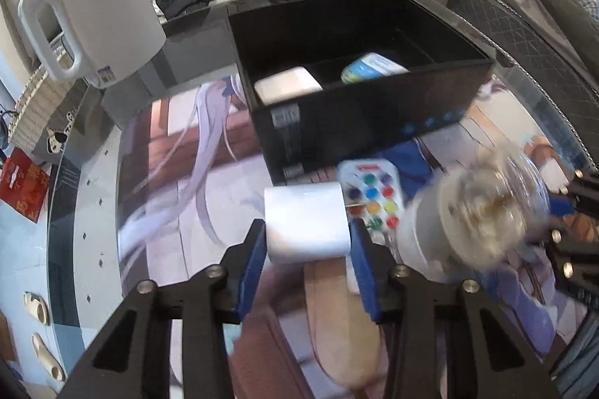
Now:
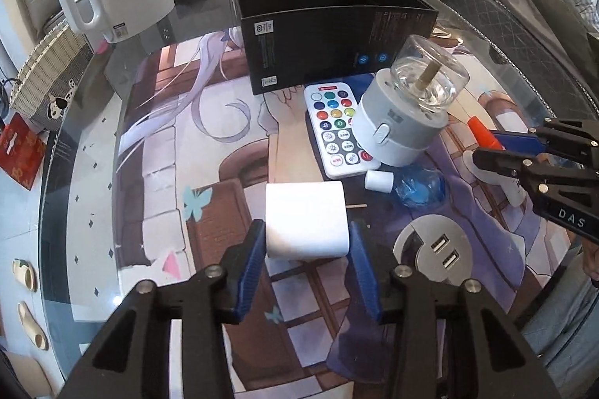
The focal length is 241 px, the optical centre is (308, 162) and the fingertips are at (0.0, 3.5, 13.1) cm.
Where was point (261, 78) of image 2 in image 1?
[283, 167]
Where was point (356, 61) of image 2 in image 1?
[401, 131]
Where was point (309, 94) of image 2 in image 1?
[345, 175]
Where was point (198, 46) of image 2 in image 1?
[195, 103]
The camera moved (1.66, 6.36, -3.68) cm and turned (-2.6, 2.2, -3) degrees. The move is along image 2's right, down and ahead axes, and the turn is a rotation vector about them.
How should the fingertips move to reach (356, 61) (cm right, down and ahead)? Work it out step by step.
Same point in image 1: (401, 131)
Lens distortion: too large to triangulate
Estimated depth ≈ 19.4 cm
Right of the camera ≈ 4.2 cm
Down from the camera ≈ -8.9 cm
Offset = (right, down, depth) - fingertips = (4.2, -8.9, 19.4) - (0.0, 3.5, 13.1) = (4.2, -12.4, 6.3) cm
Would closing now pinch that exact spot? no
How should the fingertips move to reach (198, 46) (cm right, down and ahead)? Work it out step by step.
Same point in image 1: (195, 103)
Lens distortion: too large to triangulate
Estimated depth ≈ 23.1 cm
Right of the camera ≈ -12.5 cm
Down from the camera ≈ -13.3 cm
Offset = (right, down, depth) - fingertips = (-12.5, -13.3, 23.1) - (0.0, 3.5, 13.1) = (-12.5, -16.8, 10.0) cm
Would closing now pinch that exact spot? no
